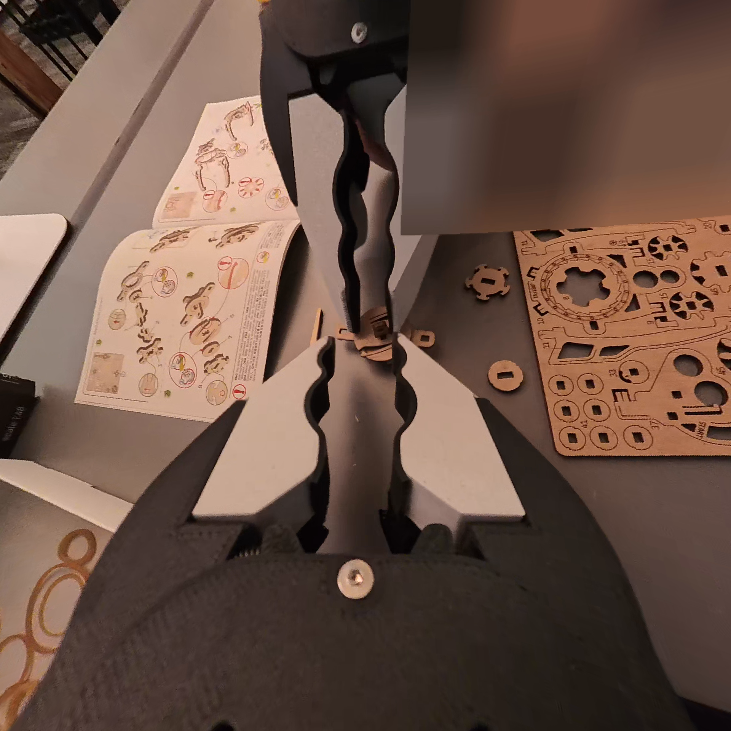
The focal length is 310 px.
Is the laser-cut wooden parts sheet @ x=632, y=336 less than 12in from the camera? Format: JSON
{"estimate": true}
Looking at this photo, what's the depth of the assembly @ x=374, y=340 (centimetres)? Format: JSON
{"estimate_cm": 16.1}
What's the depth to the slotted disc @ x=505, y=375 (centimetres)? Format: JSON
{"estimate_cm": 15.4}
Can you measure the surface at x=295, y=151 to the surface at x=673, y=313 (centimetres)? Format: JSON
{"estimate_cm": 18.8}
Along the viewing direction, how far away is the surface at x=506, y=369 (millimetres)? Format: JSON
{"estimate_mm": 152}
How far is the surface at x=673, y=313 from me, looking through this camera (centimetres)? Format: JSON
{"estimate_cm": 14.4}
